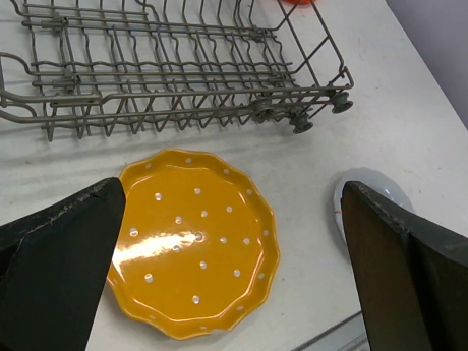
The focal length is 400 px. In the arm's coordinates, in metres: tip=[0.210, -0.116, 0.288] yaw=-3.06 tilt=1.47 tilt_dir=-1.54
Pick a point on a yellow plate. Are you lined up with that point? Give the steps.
Yellow plate: at (196, 256)
Where the gripper would land if lowered vertically: (100, 309)
Gap right in the picture ≈ 0.085 m
Gap up in the picture ≈ 0.058 m
Picture right, in the arm's axes = (cos(yaw), sin(yaw)) = (cos(-3.06), sin(-3.06)) = (-0.997, -0.082)
Picture up, in the arm's axes = (-sin(yaw), cos(yaw)) = (0.082, -0.997)
Move = gap right × picture right + gap up × picture up = 0.085 × (-0.997, -0.082) + 0.058 × (0.082, -0.997) = (-0.080, -0.065) m
Target = tip + move = (0.210, -0.116) + (-0.080, -0.065) = (0.130, -0.181) m
Distance to move = √((-0.080)² + (-0.065)²) = 0.103 m
Lined up (within 0.02 m)? 0.103 ≥ 0.02, so no
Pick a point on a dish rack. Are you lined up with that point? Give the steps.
Dish rack: at (131, 18)
Where the gripper would land if lowered vertically: (100, 309)
Gap right in the picture ≈ -0.033 m (measured parallel to the ground, though from here the point appears right of the landing spot)
Gap up in the picture ≈ 0.357 m
Picture right, in the arm's axes = (cos(yaw), sin(yaw)) = (cos(-3.06), sin(-3.06)) = (-0.997, -0.082)
Picture up, in the arm's axes = (-sin(yaw), cos(yaw)) = (0.082, -0.997)
Move = gap right × picture right + gap up × picture up = -0.033 × (-0.997, -0.082) + 0.357 × (0.082, -0.997) = (0.062, -0.353) m
Target = tip + move = (0.210, -0.116) + (0.062, -0.353) = (0.272, -0.469) m
Distance to move = √(0.062² + (-0.353)²) = 0.358 m
Lined up (within 0.02 m)? 0.358 ≥ 0.02, so no
